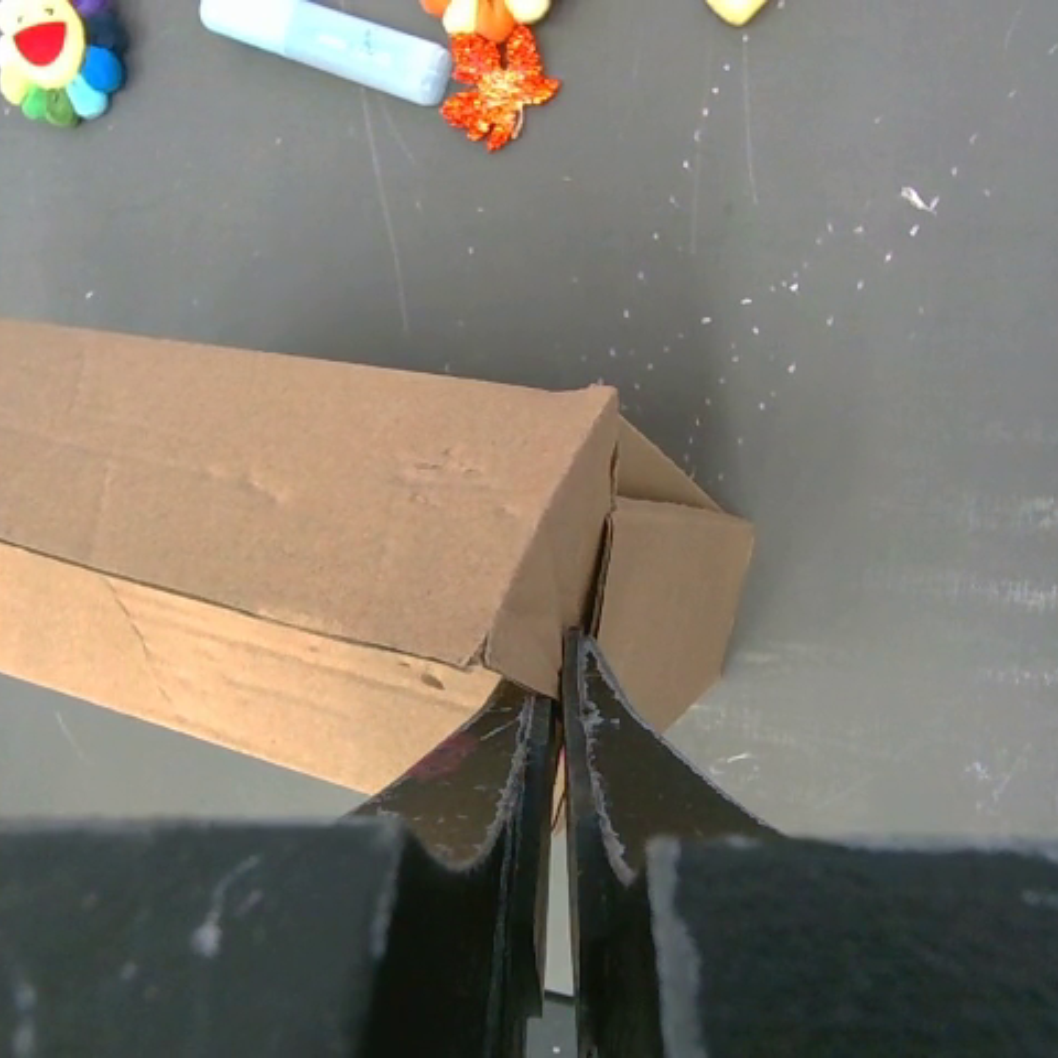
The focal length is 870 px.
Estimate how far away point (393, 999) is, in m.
0.030
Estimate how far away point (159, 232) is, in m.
0.397
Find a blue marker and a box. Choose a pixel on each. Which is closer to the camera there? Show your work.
Blue marker: at (366, 54), depth ~ 34.3 cm
Box: at (287, 560), depth ~ 12.8 cm
Depths: 12.8 < 34.3
Closer: box
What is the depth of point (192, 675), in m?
0.175
